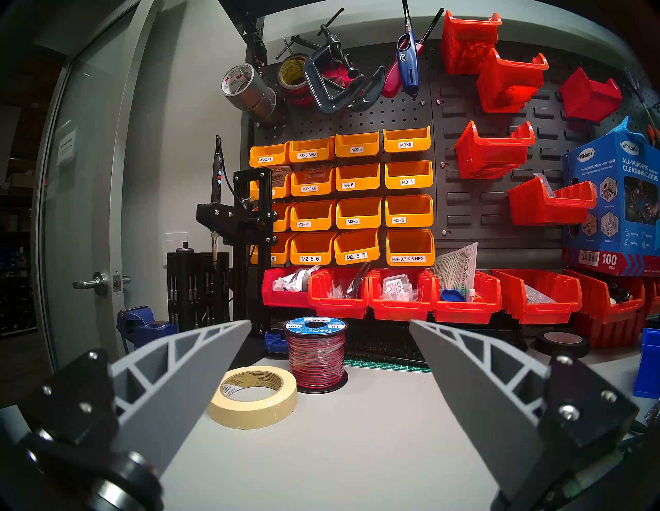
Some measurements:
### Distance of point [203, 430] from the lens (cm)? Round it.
25 centimetres.

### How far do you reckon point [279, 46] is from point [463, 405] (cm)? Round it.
103 centimetres.

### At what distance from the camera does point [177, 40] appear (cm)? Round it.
86 centimetres.

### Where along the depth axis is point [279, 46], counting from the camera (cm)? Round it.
75 centimetres.

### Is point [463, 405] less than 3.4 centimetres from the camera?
No.

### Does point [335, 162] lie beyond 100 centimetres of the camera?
No.

